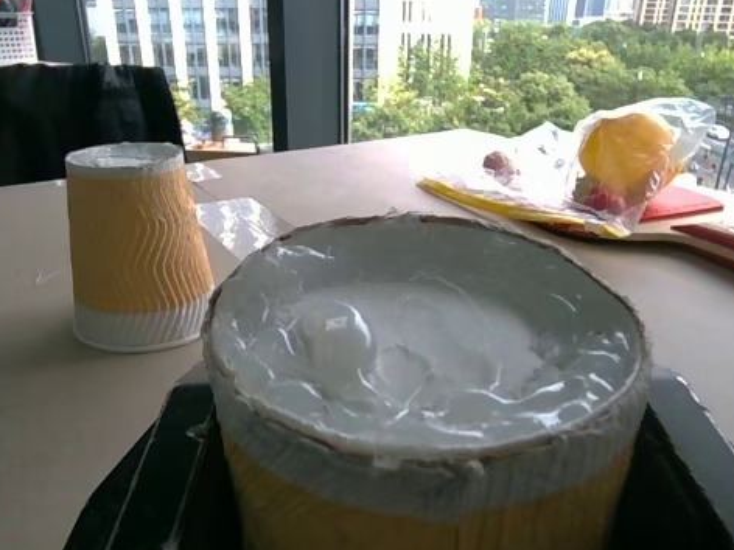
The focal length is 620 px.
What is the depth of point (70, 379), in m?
0.269
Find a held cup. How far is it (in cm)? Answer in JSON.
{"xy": [422, 389], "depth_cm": 6.4}
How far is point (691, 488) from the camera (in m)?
0.061
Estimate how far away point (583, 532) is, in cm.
6.3
